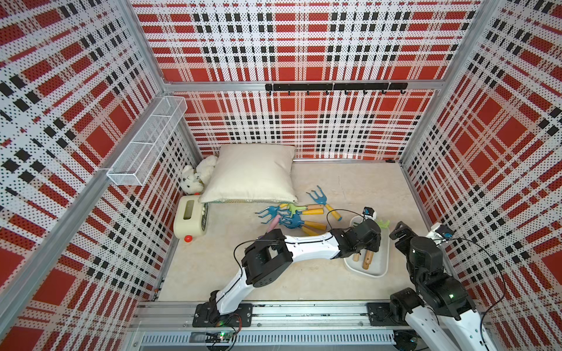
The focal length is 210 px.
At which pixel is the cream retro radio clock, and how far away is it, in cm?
(190, 216), 89.9 cm
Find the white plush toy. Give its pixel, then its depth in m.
(193, 178), 1.053 m
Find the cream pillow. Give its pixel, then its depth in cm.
(251, 173), 102.0 cm
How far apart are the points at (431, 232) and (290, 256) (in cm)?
42.5
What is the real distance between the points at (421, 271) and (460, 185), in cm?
51.9
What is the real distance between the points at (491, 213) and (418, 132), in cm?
51.2
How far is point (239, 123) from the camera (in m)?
1.101
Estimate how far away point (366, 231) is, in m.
0.633
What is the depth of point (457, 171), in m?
0.872
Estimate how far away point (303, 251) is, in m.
0.540
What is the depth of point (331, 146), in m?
1.241
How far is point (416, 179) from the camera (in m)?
1.169
